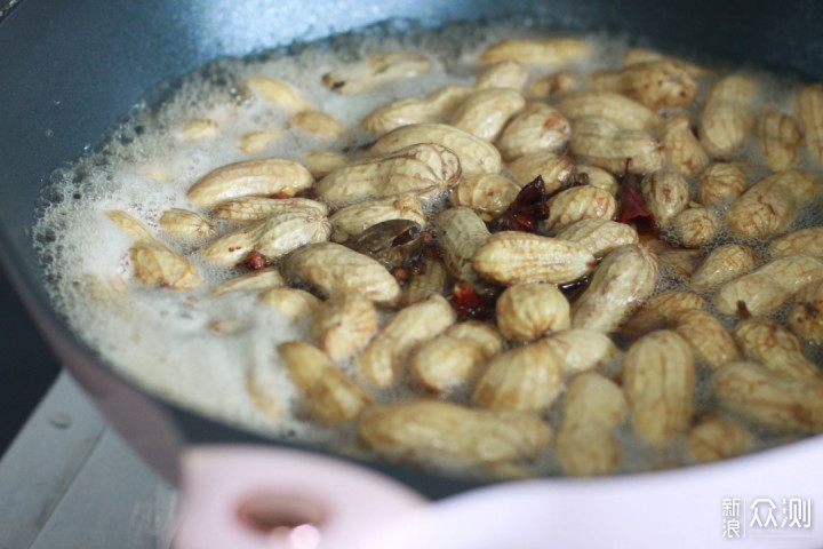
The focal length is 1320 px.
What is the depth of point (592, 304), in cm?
33.2
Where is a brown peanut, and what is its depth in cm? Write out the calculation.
Pixel: (452, 432)
Edge pixels: (358, 426), (550, 437)
Apparent size = √((550 - 358)² + (437 - 426)²) = 192 px
Physical size ≈ 4.1 cm
Distance = focal length × physical size / apparent size = 1320 × 4.1 / 192 = 28.2 cm
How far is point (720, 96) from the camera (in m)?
0.41
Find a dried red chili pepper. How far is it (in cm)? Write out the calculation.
Pixel: (634, 207)
Edge pixels: (623, 175), (646, 235)
Apparent size = √((646 - 623)² + (235 - 175)²) = 64 px
Physical size ≈ 1.8 cm
Distance = focal length × physical size / apparent size = 1320 × 1.8 / 64 = 37.1 cm
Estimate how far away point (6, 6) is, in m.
0.34
